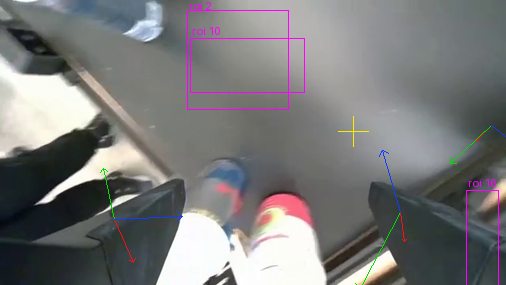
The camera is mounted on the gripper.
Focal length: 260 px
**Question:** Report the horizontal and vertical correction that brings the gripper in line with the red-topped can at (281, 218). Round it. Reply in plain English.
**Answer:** It needs 2 cm right and 10 cm down.

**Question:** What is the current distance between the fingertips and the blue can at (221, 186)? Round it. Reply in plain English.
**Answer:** Close to 14 cm.

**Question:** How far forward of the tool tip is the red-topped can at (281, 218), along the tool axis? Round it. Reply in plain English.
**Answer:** 11 cm or so.

